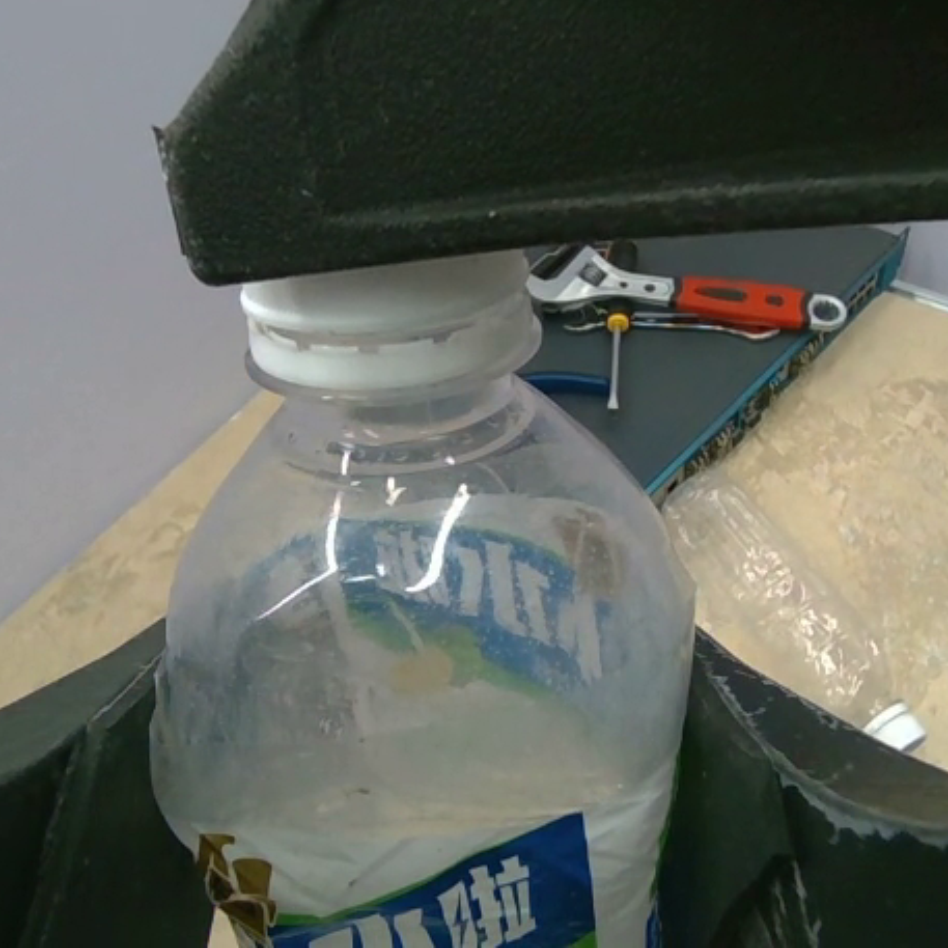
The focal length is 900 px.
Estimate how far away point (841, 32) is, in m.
0.067
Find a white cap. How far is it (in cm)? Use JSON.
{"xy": [401, 326], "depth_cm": 8.6}
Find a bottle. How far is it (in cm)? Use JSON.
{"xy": [430, 625], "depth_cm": 9.1}
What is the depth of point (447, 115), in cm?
7.0
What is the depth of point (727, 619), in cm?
58.2
